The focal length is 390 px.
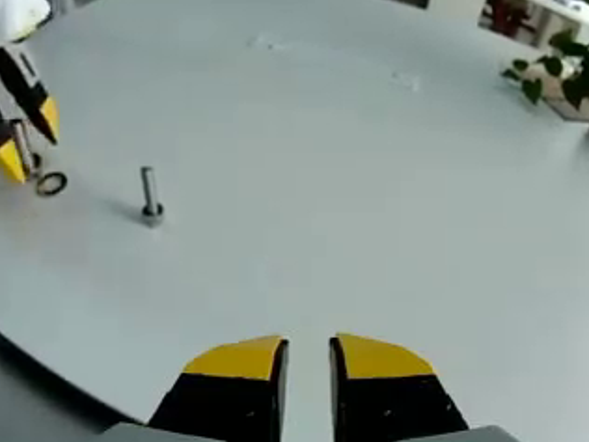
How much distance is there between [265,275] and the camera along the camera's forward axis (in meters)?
0.321

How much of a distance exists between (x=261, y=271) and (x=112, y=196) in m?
0.164

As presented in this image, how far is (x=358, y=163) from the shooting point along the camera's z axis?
1.439 ft

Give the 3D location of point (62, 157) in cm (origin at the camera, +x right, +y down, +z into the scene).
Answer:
(-25.8, -6.1, 37.6)

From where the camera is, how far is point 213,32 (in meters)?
0.656

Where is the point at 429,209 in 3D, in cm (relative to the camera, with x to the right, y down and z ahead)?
(14.4, -0.9, 40.1)

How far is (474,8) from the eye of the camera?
2.423 meters

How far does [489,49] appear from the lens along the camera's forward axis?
33.45 inches

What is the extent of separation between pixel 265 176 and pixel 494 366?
0.288 metres

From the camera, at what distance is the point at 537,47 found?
115.97 inches

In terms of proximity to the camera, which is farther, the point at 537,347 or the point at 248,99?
the point at 248,99

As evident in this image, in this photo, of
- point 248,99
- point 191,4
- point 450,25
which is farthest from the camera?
point 450,25

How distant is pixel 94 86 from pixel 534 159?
0.655 meters

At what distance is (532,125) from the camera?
585mm

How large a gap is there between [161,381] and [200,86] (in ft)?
1.320

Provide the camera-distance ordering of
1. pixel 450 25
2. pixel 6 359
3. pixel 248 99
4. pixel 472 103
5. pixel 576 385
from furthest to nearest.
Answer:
1. pixel 450 25
2. pixel 472 103
3. pixel 248 99
4. pixel 576 385
5. pixel 6 359

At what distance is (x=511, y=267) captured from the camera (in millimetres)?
357

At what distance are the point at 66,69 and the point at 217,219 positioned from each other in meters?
0.395

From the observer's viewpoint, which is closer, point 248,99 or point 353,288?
point 353,288

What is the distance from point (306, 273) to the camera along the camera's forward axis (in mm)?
327

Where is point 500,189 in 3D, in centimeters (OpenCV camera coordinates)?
(25.9, -3.2, 44.5)

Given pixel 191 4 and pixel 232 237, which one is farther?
pixel 191 4

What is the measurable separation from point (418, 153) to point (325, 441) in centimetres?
35.7
